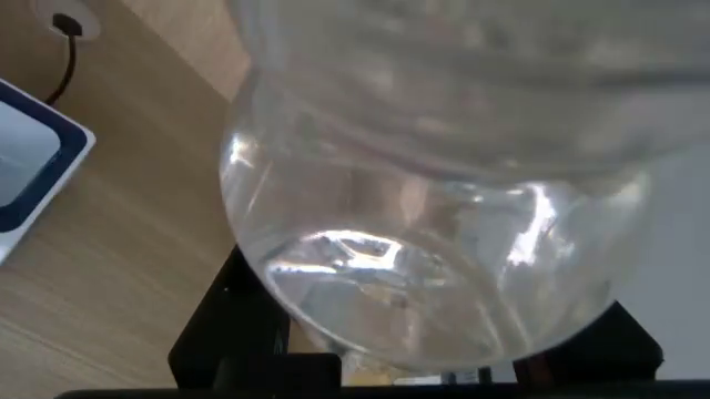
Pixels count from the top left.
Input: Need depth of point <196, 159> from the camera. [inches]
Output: 16.4
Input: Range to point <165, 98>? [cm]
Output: 41.5
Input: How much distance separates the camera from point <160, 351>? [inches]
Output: 11.9
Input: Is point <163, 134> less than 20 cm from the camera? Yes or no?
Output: no
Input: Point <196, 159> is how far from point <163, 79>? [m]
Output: 0.104
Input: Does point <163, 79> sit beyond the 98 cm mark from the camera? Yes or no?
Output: no
